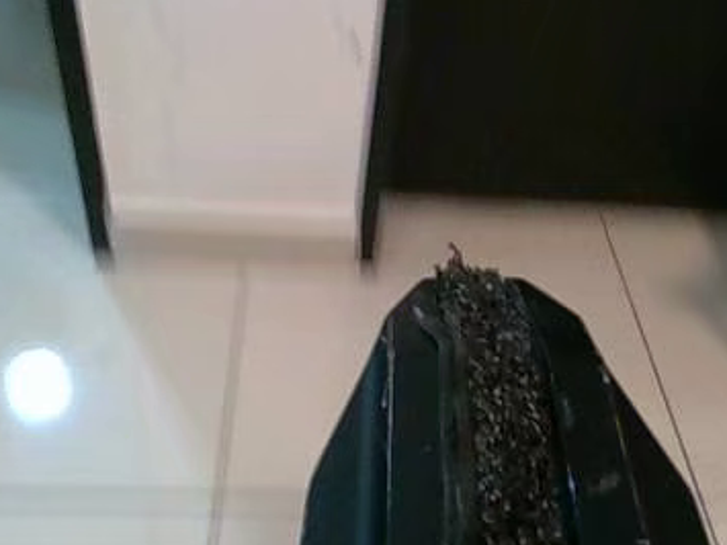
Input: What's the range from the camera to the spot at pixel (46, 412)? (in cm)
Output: 101.3 cm
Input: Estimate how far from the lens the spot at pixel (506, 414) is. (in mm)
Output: 78 mm
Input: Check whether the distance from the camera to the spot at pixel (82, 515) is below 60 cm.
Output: no
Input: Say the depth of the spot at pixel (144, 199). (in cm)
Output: 111.2 cm
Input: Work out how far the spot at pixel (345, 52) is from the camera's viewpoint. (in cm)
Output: 95.3 cm
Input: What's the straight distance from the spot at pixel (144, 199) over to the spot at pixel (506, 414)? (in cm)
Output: 108.3 cm
